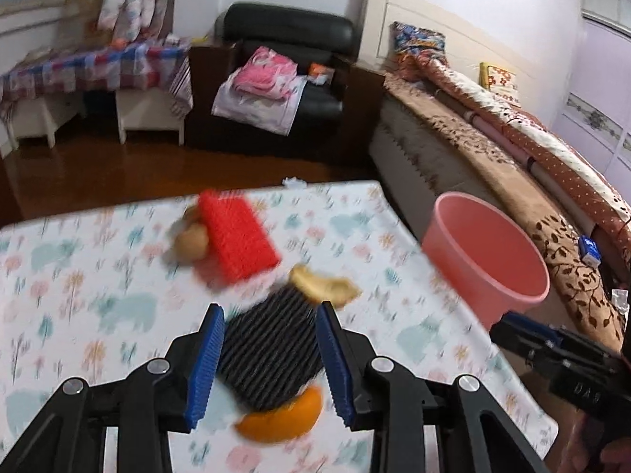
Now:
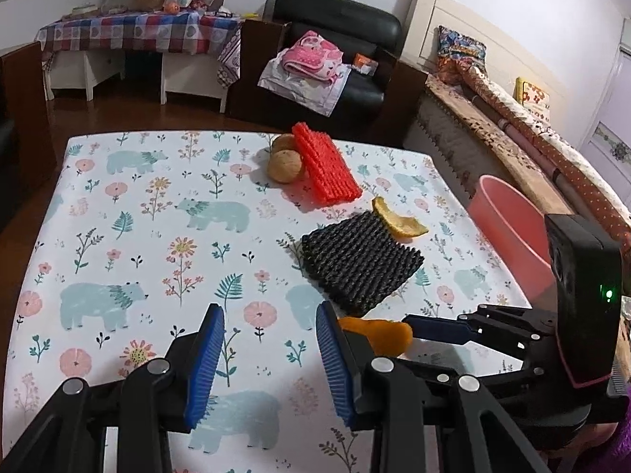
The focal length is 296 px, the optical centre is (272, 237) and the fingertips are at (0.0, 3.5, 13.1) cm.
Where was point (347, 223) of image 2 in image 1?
[256, 308]
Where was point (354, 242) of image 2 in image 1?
[264, 330]
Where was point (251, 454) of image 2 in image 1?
out of view
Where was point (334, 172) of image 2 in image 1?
[247, 241]
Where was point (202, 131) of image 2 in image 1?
[116, 209]
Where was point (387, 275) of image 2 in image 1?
[299, 367]
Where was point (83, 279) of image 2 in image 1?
[19, 388]
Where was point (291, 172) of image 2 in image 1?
[196, 252]
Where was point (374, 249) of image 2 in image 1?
[288, 334]
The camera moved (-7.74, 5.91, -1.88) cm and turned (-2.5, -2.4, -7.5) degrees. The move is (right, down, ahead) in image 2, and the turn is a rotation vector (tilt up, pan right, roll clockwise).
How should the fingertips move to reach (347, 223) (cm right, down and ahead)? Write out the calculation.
In image 1: (256, 308)
Lens distortion: small
With the camera's turn undone = (256, 308) rotated by (2.5, 2.4, 7.5) degrees = (260, 293)
Disparity in x = 260 - 347 = -87 px
Pixels from centre = 260 - 272 = -12 px
Depth = (focal length * move right - pixels from centre * move ahead) / disparity = (296 * (-7.74) - (-12) * (-1.88)) / (-87) = (-2291.04 - 22.56) / (-87) = -2313.6 / (-87) = 26.6 cm
Right of the camera: about 7.0 cm
Down from the camera: about -1.3 cm
From the fingertips = (right, down, depth) - fingertips = (7.0, -1.3, 26.6) - (0.0, 3.5, 13.1) = (7.0, -4.8, 13.5) cm
Between the fingers? no
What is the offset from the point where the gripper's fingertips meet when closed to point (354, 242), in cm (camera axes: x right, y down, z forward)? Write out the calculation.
In image 1: (264, 330)
Lens distortion: small
With the camera's turn undone = (264, 330) rotated by (2.5, 2.4, 7.5) degrees = (265, 315)
Disparity in x = 265 - 354 = -89 px
Pixels from centre = 265 - 272 = -7 px
Depth = (focal length * move right - pixels from centre * move ahead) / disparity = (296 * (-7.74) - (-7) * (-1.88)) / (-89) = (-2291.04 - 13.16) / (-89) = -2304.2 / (-89) = 25.9 cm
Right of the camera: about 7.4 cm
Down from the camera: about 0.5 cm
From the fingertips = (right, down, depth) - fingertips = (7.4, 0.5, 25.9) - (0.0, 3.5, 13.1) = (7.4, -3.0, 12.8) cm
Between the fingers? no
